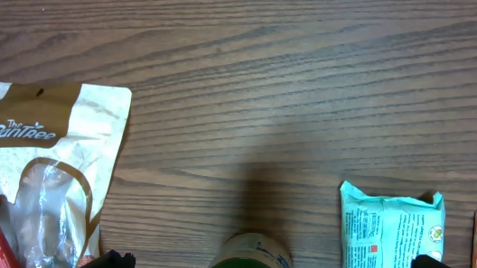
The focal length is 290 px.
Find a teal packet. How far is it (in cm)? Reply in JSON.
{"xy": [392, 226], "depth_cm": 21.6}
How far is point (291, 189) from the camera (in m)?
0.247
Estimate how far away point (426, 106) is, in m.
0.234
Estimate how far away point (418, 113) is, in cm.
23.5
